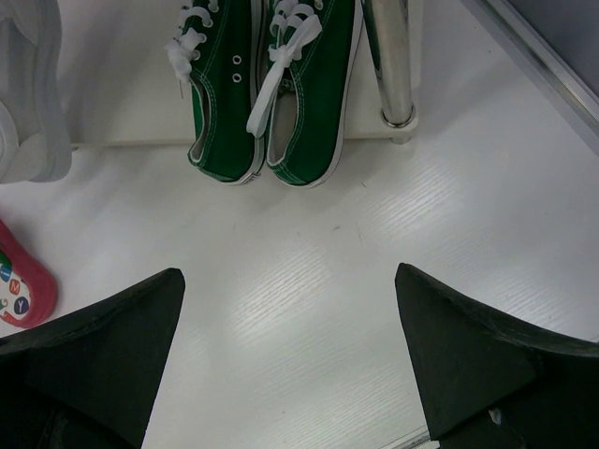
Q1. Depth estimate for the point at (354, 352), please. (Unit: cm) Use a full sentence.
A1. Seen from the camera, the point at (354, 352) lies at a depth of 40.0 centimeters.

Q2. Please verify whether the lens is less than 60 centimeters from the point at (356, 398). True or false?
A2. true

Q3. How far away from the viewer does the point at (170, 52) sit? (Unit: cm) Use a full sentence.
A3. The distance between the lens and the point at (170, 52) is 29.9 centimeters.

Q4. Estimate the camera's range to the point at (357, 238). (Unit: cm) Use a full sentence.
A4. The z-distance from the camera to the point at (357, 238) is 40.8 centimeters.

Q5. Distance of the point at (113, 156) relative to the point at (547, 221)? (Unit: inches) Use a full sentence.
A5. The point at (547, 221) and the point at (113, 156) are 21.0 inches apart.

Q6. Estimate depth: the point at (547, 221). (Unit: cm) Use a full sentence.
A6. From the lens, the point at (547, 221) is about 35.7 centimeters away.

